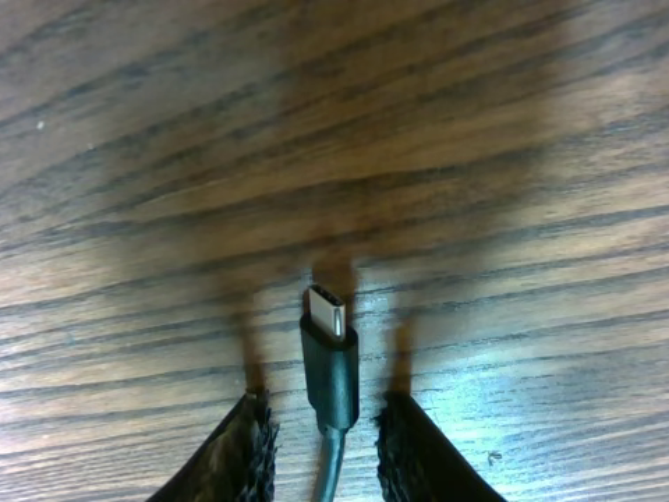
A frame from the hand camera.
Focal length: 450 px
Point (501, 50) has a depth from the camera of 61mm.
Along the camera's viewing axis, point (193, 140) is 70mm out.
Point (609, 389) appears at a camera distance of 93mm.
Taking depth into account, point (569, 108) and point (119, 307) are 86mm apart.
The distance from point (609, 389) to point (193, 140) is 95mm.
Between point (119, 307) and point (569, 108), the greater distance from the camera belongs to point (119, 307).
The estimated depth of point (141, 260) from the camera is 82mm.
The distance from point (141, 260) to point (659, 96) is 87mm.
